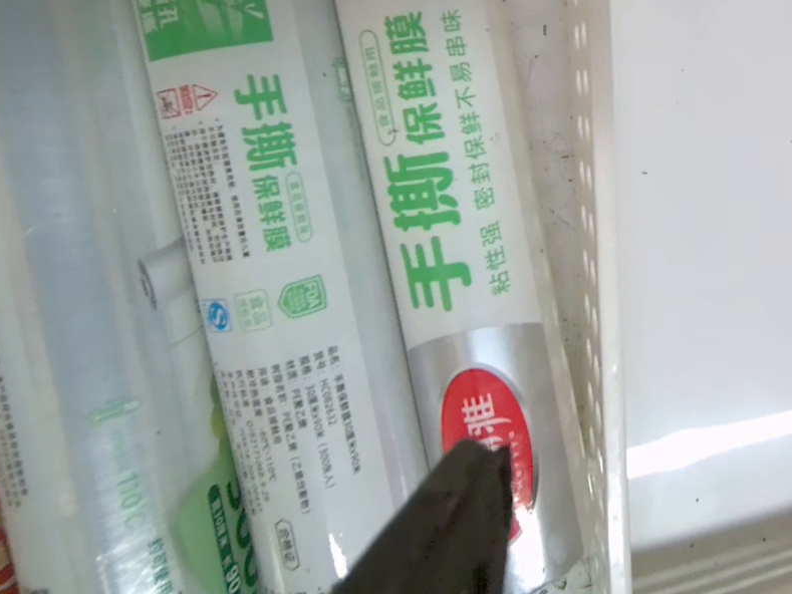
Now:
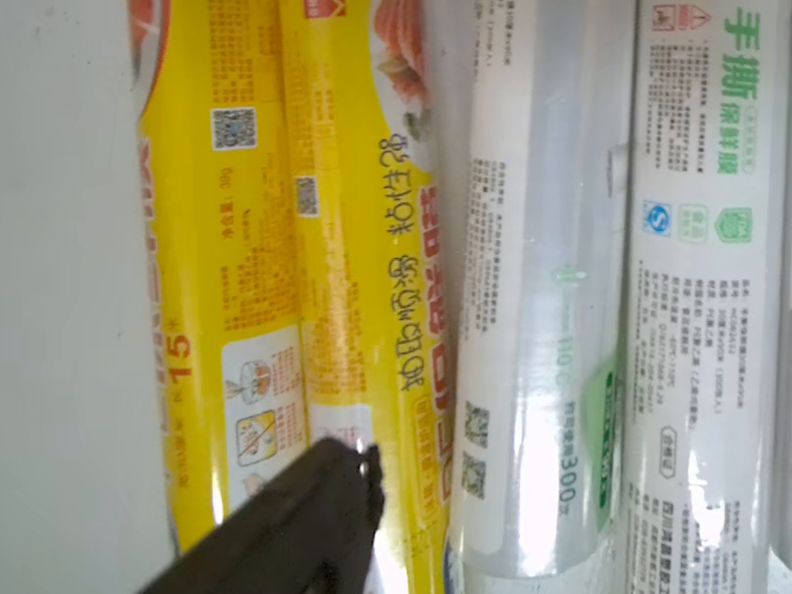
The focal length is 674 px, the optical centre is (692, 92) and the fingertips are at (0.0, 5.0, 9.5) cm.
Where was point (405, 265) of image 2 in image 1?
out of view
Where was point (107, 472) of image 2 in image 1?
out of view
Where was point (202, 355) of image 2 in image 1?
out of view
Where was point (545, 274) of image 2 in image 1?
[82, 419]
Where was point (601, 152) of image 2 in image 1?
[132, 263]
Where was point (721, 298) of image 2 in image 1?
[305, 375]
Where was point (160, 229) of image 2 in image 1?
out of view
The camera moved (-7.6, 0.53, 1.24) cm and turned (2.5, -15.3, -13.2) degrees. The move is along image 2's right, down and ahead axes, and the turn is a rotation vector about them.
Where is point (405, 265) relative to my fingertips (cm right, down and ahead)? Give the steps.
Match in image 1: out of view, so can't triangulate
Depth by eye ≈ 19.5 cm
Right of the camera ≈ -8.3 cm
Down from the camera ≈ 4.7 cm
Offset = (right, down, depth) - fingertips = (-8.3, 4.7, 19.5) - (0.0, 5.0, 9.5) = (-8.3, -0.3, 10.0) cm
Between the fingers? no
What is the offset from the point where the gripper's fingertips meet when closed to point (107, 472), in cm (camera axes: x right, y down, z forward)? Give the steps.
Match in image 1: out of view, so can't triangulate
Depth by eye ≈ 21.8 cm
Right of the camera ≈ -19.0 cm
Down from the camera ≈ 11.6 cm
Offset = (right, down, depth) - fingertips = (-19.0, 11.6, 21.8) - (0.0, 5.0, 9.5) = (-19.0, 6.6, 12.3) cm
Between the fingers? no
